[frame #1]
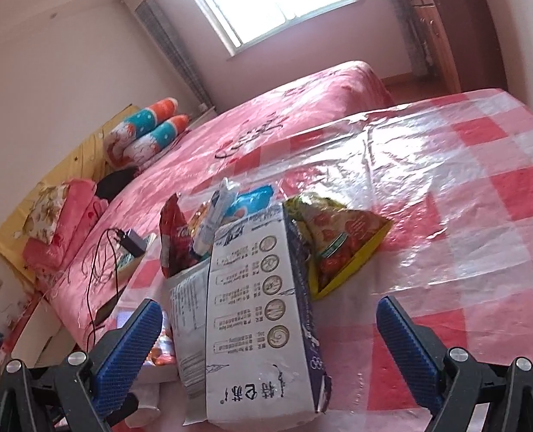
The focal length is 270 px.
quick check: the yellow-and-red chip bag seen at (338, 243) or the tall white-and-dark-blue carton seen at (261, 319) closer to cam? the tall white-and-dark-blue carton
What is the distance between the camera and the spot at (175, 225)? about 11.3 inches
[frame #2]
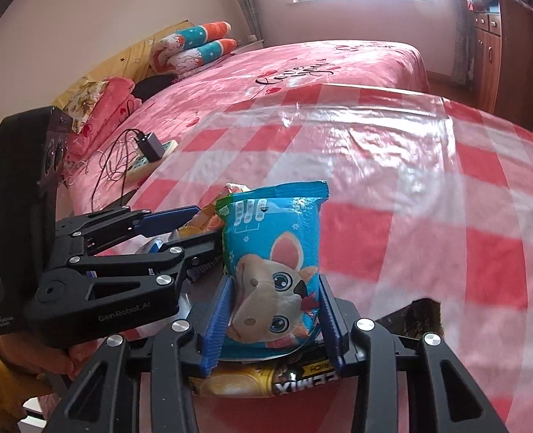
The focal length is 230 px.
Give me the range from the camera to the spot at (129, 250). about 8.3 inches
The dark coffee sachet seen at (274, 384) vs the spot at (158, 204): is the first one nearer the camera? yes
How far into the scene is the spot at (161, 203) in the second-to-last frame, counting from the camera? about 37.7 inches
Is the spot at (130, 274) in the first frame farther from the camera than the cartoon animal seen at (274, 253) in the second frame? yes
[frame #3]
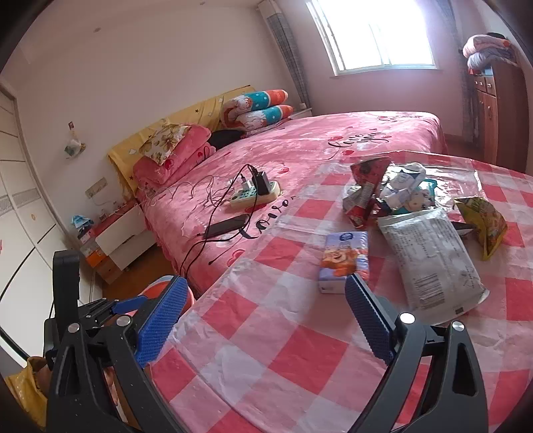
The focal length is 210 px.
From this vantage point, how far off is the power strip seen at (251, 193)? about 27.3 inches
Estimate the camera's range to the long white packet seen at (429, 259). about 6.0 inches
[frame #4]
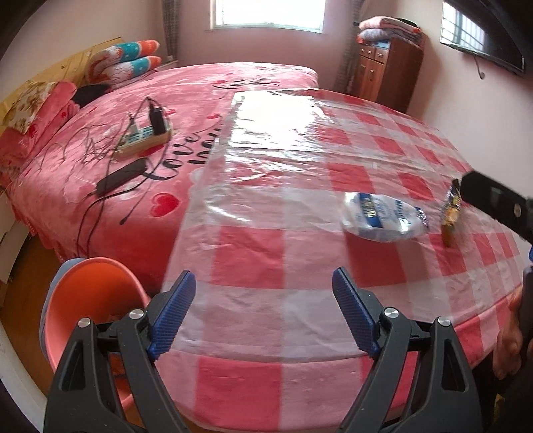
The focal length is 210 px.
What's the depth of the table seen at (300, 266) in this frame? about 6.2 inches
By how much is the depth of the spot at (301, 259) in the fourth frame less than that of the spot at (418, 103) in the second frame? 2.0 inches
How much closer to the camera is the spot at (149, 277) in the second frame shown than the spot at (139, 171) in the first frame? 70.4 inches
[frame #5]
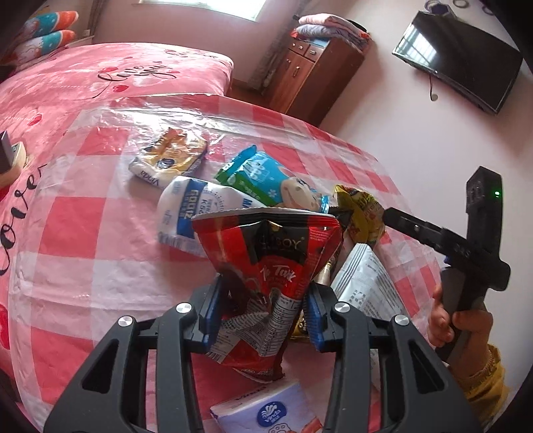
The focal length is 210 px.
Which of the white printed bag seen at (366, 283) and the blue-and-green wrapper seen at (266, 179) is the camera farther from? the blue-and-green wrapper
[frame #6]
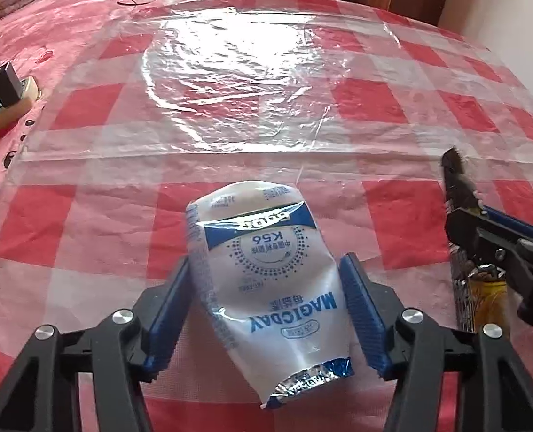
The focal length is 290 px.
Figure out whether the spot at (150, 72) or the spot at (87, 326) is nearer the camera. the spot at (87, 326)
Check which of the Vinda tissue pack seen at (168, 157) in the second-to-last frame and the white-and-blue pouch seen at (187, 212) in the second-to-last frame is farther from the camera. the Vinda tissue pack
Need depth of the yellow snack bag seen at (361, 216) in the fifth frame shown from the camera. about 7.7 inches
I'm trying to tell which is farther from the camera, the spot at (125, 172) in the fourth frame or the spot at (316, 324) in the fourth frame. the spot at (125, 172) in the fourth frame
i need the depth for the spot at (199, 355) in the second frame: about 2.5 inches
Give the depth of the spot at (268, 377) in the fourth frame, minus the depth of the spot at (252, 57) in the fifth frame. -67.7 inches
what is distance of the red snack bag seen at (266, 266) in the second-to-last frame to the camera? about 3.3 inches
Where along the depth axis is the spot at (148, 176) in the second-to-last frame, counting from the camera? about 5.9 inches
